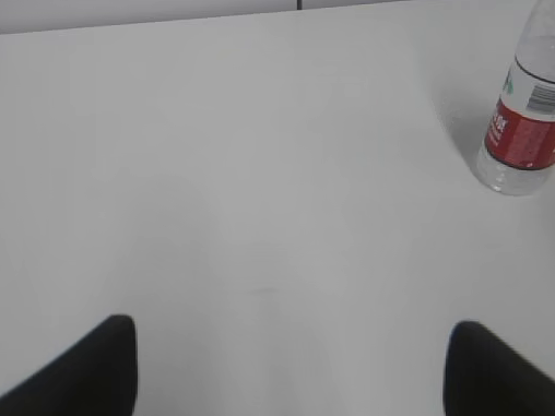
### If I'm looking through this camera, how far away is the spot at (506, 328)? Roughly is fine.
I'd estimate 38 centimeters.

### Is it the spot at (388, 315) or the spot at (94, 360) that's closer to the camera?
The spot at (94, 360), I think.

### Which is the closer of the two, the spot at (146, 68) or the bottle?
The bottle.

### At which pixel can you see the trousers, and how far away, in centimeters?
I don't see any trousers in this image.

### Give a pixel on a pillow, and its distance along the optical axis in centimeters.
I can't spot any pillow.

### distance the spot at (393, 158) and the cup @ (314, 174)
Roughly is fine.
I can't tell, because I don't see any cup.

